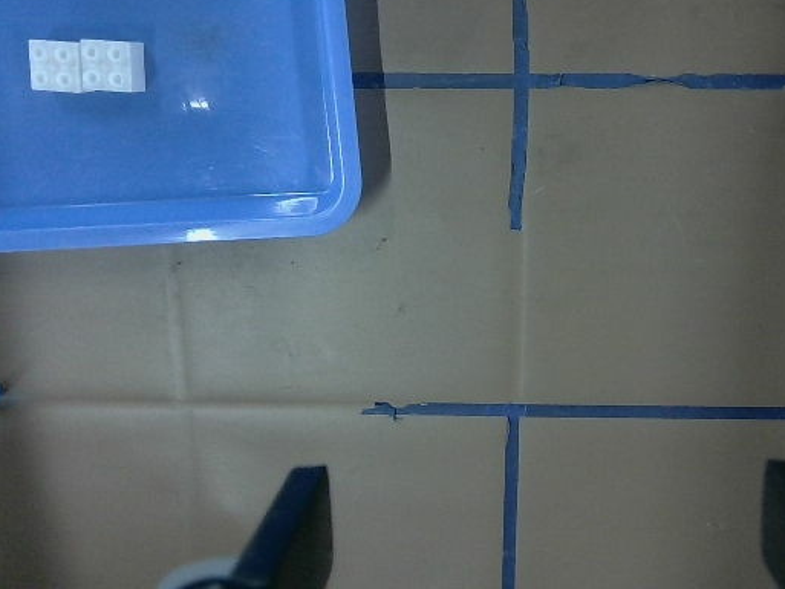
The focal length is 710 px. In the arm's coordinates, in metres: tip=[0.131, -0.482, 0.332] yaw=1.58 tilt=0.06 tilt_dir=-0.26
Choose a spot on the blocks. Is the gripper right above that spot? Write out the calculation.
Blocks: at (86, 66)
Spot straight below the gripper: (515, 225)
Error right in the image ≈ -0.273 m
Error up in the image ≈ 0.114 m
Image right, in the arm's axes = (cos(yaw), sin(yaw)) = (cos(1.58), sin(1.58)) = (-0.009, 1.000)
Image up, in the arm's axes = (-sin(yaw), cos(yaw)) = (-1.000, -0.009)
Move = error right × image right + error up × image up = -0.273 × (-0.009, 1.000) + 0.114 × (-1.000, -0.009) = (-0.112, -0.274) m
New position = tip + move = (0.131, -0.482) + (-0.112, -0.274) = (0.019, -0.756) m
Length of the move = √((-0.112)² + (-0.274)²) = 0.296 m
Lined up (within 0.02 m)? 0.296 ≥ 0.02, so no
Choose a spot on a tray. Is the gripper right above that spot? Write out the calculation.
Tray: at (227, 162)
Spot straight below the gripper: (515, 225)
Error right in the image ≈ -0.196 m
Error up in the image ≈ 0.048 m
Image right, in the arm's axes = (cos(yaw), sin(yaw)) = (cos(1.58), sin(1.58)) = (-0.009, 1.000)
Image up, in the arm's axes = (-sin(yaw), cos(yaw)) = (-1.000, -0.009)
Move = error right × image right + error up × image up = -0.196 × (-0.009, 1.000) + 0.048 × (-1.000, -0.009) = (-0.046, -0.196) m
New position = tip + move = (0.131, -0.482) + (-0.046, -0.196) = (0.085, -0.678) m
Length of the move = √((-0.046)² + (-0.196)²) = 0.201 m
Lined up (within 0.02 m)? 0.201 ≥ 0.02, so no
